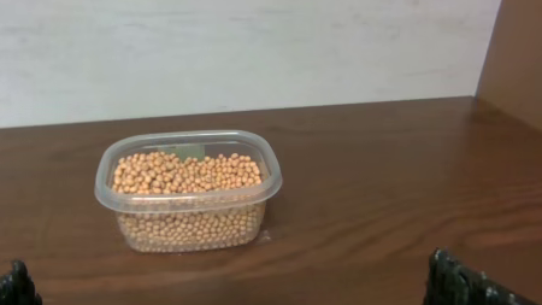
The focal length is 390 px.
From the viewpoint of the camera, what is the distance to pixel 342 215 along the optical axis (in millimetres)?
415

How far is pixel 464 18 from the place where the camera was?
2.275 feet

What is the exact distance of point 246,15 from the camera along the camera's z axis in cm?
57.9

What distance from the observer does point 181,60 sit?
579 mm

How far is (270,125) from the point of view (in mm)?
601

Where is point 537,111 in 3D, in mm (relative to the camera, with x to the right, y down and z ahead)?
(407, -62, 655)

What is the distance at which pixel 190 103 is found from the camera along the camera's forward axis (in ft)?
2.02

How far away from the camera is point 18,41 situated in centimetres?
49.9

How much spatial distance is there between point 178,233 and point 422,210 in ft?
0.86

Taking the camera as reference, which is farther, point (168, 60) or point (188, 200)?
point (168, 60)

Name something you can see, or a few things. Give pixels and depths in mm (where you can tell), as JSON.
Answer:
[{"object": "beans", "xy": [188, 174], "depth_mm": 362}, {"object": "clear tub", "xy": [190, 234]}]

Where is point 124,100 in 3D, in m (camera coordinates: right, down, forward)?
(-0.226, -0.080, 0.580)

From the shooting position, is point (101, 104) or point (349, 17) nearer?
point (101, 104)

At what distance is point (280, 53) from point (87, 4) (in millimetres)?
290

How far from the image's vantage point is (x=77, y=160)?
18.77 inches

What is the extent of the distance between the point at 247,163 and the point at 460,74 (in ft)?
1.73

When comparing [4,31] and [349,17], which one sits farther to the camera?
[349,17]

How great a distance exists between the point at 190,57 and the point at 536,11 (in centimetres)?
52.9
